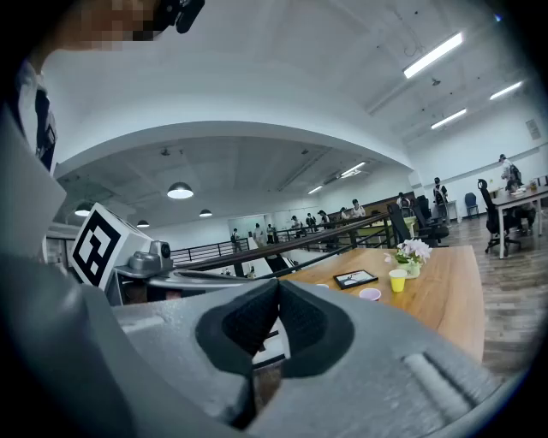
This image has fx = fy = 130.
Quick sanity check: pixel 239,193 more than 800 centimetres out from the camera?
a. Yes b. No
b. No
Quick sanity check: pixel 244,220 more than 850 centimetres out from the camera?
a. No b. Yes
a. No
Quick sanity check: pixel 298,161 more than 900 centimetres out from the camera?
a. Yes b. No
b. No
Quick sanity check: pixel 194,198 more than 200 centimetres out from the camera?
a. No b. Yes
b. Yes
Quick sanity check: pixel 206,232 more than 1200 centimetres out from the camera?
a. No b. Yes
a. No
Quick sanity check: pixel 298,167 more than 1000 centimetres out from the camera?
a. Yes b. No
b. No
